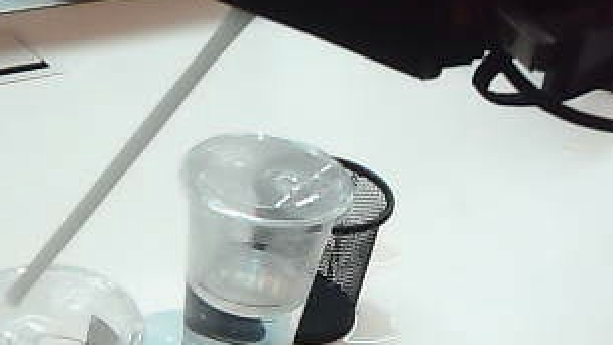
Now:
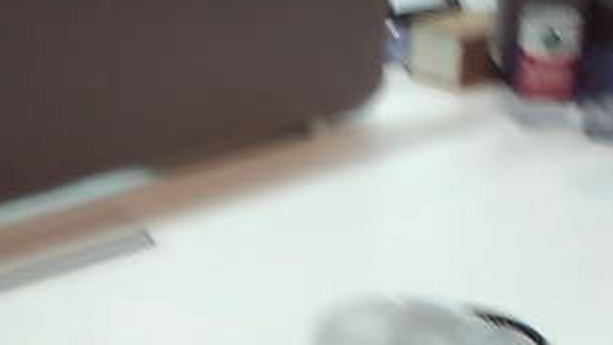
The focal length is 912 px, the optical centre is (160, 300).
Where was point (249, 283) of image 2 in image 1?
[135, 116]
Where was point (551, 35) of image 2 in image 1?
out of view
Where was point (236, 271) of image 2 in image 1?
[124, 103]
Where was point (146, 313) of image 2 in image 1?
[32, 133]
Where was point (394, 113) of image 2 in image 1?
out of view
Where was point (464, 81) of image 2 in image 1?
out of view
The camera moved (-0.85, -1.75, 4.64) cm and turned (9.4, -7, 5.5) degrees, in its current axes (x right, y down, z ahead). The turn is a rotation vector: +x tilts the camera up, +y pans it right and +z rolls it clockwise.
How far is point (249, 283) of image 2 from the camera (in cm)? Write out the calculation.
Match in image 1: (135, 116)
Lens distortion: small
Without the rotation = (135, 116) rotated by (-9.4, 7, -5.5) degrees = (236, 266)
Disparity in y = 266 - 283 = -17 px
Pixels from centre = 266 - 300 = -34 px
Depth = (focal length * move down - pixels from centre * move ahead) / disparity = (912 * (-1.75) - (-34) * 4.64) / (-17) = (-1596 - (-157.76)) / (-17) = -1438.24 / (-17) = 84.6 cm
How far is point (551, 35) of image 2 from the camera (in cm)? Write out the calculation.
Match in image 1: out of view, so can't triangulate
Depth by eye ~ 108.7 cm
